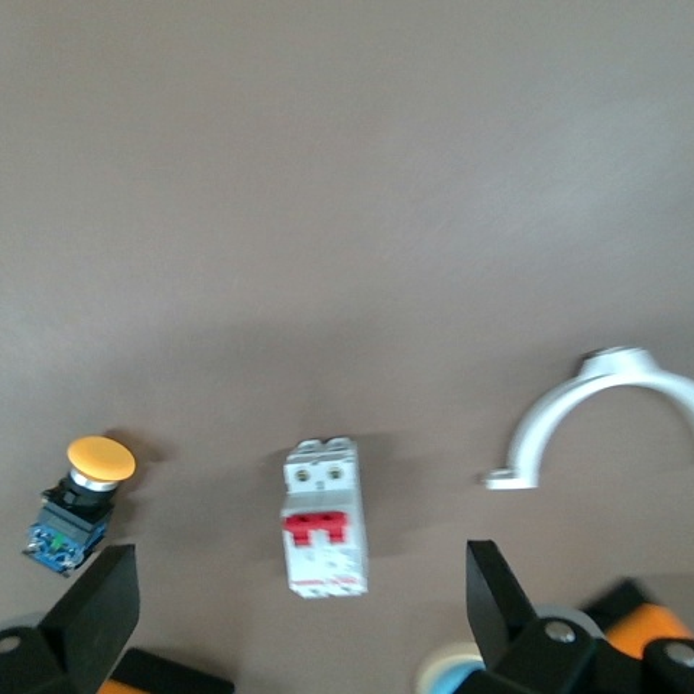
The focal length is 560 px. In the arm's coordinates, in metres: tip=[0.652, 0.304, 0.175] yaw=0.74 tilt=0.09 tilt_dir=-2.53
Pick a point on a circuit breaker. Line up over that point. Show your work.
Circuit breaker: pixel (324, 518)
Spot straight below the gripper: (343, 416)
Error right in the image ≈ -0.005 m
Error up in the image ≈ -0.037 m
Image right, in the arm's axes = (cos(yaw), sin(yaw)) = (cos(0.74), sin(0.74)) = (0.738, 0.674)
Image up, in the arm's axes = (-sin(yaw), cos(yaw)) = (-0.674, 0.738)
Move = error right * image right + error up * image up = -0.005 * (0.738, 0.674) + (-0.037) * (-0.674, 0.738) = (0.021, -0.031) m
Goal = tip + move = (0.652, 0.304) + (0.021, -0.031) = (0.673, 0.273) m
Distance to move = sqrt(0.021^2 + (-0.031)^2) = 0.037 m
Already lined up (within 0.02 m)? 0.037 >= 0.02, so no
